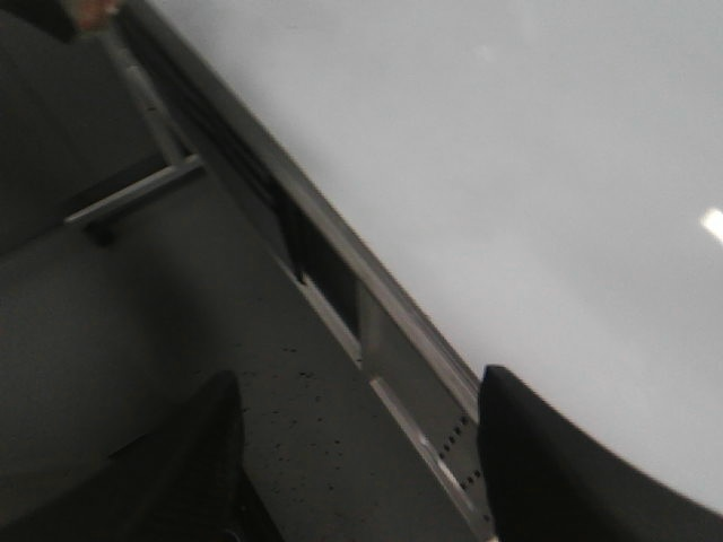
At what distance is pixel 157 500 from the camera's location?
0.069 meters

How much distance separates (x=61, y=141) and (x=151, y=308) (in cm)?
37.9

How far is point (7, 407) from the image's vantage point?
109.4 centimetres

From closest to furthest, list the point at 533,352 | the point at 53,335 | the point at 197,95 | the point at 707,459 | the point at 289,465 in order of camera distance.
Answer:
the point at 707,459, the point at 533,352, the point at 197,95, the point at 289,465, the point at 53,335

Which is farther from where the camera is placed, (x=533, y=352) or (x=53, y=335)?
(x=53, y=335)

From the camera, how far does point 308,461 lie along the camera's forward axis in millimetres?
1031

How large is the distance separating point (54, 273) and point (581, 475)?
4.492 ft

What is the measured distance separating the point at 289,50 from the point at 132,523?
352 millimetres

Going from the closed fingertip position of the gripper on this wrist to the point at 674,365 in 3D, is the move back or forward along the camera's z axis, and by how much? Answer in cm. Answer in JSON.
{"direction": "forward", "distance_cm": 12.7}

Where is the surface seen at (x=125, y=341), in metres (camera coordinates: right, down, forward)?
(-0.504, 0.172, 1.168)

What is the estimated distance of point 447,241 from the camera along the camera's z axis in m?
0.308

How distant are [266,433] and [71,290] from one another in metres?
0.549

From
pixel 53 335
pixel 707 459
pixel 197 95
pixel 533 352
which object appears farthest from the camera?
pixel 53 335

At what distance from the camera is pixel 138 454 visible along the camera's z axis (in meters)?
0.082

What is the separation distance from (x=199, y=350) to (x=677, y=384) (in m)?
1.037

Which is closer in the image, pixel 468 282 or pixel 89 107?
pixel 468 282

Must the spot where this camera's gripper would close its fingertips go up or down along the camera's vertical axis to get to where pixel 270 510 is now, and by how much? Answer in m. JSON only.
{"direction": "down", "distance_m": 0.415}

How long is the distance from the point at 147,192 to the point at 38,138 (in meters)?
0.270

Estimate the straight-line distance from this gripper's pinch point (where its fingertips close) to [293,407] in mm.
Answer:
1008

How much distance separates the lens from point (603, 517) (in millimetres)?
65

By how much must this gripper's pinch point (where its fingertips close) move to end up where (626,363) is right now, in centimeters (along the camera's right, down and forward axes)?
(11.9, 1.6, 14.0)

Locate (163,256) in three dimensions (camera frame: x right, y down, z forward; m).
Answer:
(-0.457, -0.006, 1.253)

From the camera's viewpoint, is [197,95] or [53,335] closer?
[197,95]

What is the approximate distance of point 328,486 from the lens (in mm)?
1007

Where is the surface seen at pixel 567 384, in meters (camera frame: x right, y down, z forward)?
(0.100, 0.062, 0.275)

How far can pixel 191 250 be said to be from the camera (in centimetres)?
125.7

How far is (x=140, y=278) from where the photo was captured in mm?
1234
